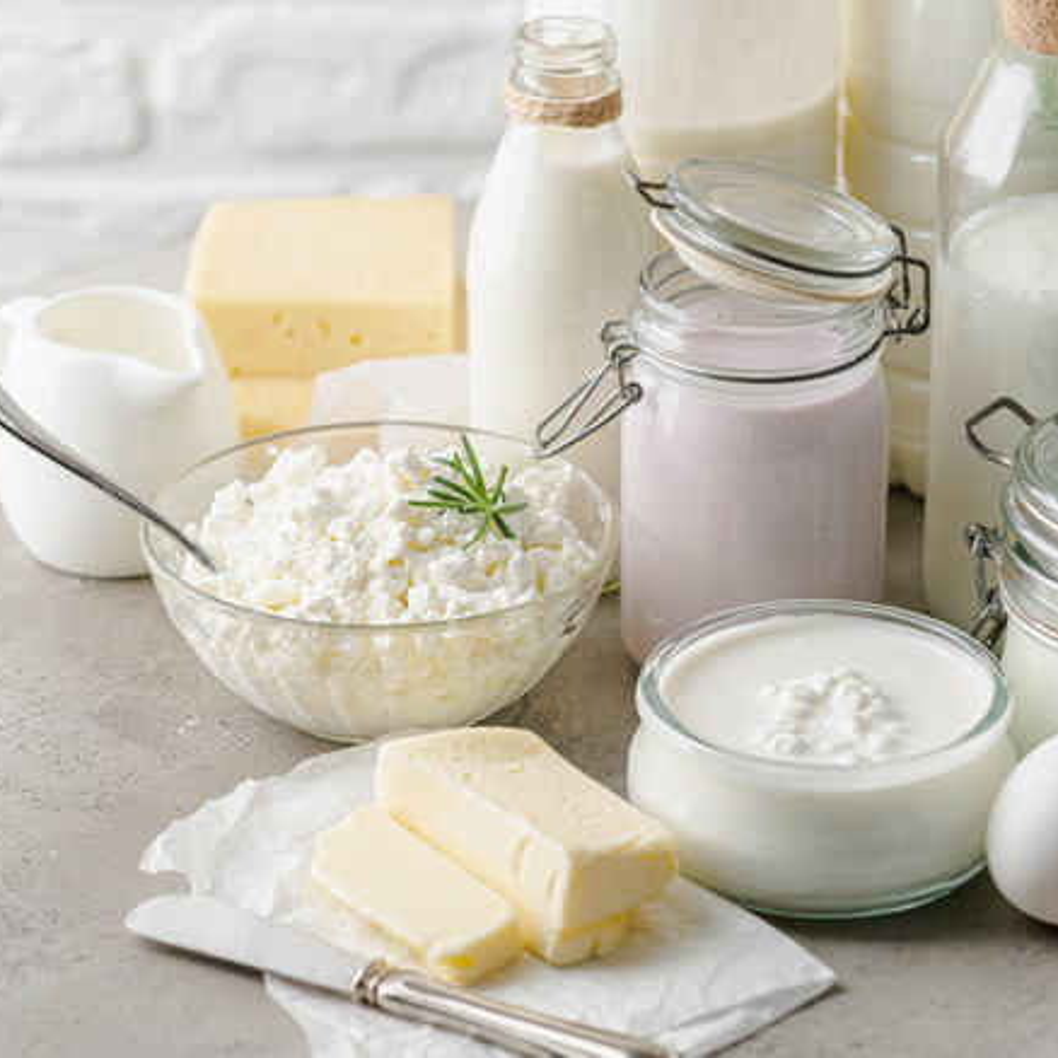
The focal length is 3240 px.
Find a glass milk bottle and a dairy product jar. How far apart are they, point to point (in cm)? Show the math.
Glass milk bottle: at (554, 235), depth: about 102.8 cm
Dairy product jar: at (747, 397), depth: about 97.1 cm
Offset in the image plane: about 7.8 cm
Depth offset = 102.8 - 97.1 = 5.7 cm
Distance = sqrt(offset in the image plane^2 + depth offset^2) = sqrt(7.8^2 + 5.7^2) = 9.7 cm
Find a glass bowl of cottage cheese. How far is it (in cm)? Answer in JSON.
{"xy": [382, 573], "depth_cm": 95.9}
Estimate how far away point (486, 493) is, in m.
0.980
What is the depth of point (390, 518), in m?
0.970
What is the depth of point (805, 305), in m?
0.960
